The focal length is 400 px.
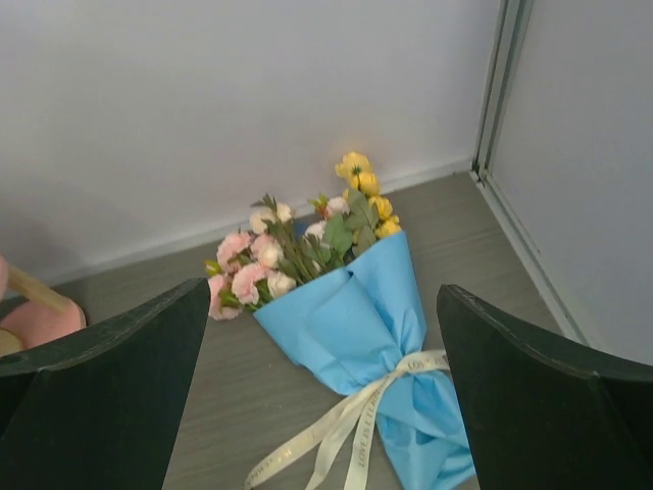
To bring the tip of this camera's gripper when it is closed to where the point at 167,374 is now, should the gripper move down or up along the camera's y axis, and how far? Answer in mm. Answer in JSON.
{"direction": "down", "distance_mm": 19}

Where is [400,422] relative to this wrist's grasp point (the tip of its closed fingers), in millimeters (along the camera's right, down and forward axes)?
(91, 197, 332)

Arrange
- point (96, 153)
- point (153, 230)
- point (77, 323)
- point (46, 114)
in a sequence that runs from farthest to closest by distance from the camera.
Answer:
point (153, 230)
point (77, 323)
point (96, 153)
point (46, 114)

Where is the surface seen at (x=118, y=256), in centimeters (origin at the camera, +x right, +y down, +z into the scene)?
(-40.8, 2.4, 77.5)

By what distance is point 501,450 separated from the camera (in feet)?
0.311

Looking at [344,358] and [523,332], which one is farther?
[344,358]

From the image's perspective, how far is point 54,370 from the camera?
0.221ft

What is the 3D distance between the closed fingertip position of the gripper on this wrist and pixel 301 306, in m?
0.393

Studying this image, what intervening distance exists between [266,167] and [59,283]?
471 mm

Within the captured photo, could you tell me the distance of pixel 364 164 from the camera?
2.171 ft

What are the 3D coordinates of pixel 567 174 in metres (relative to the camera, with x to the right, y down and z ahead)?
(0.326, -0.096, 0.539)

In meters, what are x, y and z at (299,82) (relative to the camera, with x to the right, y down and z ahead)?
(-0.041, -0.235, 0.578)

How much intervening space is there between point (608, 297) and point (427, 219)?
0.294 metres

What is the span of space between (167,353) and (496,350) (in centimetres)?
8.8

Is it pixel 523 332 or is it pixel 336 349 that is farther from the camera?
pixel 336 349

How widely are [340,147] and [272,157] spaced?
11.8 cm

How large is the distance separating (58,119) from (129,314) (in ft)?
1.889

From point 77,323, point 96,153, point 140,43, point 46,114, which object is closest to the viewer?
point 140,43

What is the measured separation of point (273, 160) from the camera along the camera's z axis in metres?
0.685

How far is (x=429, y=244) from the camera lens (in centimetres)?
68.2

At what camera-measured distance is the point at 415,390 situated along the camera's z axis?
1.644 ft

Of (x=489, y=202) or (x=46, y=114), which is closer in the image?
(x=46, y=114)

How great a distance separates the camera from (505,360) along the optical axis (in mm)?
92

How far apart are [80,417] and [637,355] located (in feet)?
2.001

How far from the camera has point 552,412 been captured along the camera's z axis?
0.074 meters

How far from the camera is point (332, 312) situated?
0.502 meters

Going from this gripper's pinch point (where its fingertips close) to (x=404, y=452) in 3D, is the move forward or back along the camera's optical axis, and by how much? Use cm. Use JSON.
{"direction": "forward", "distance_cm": 31.3}
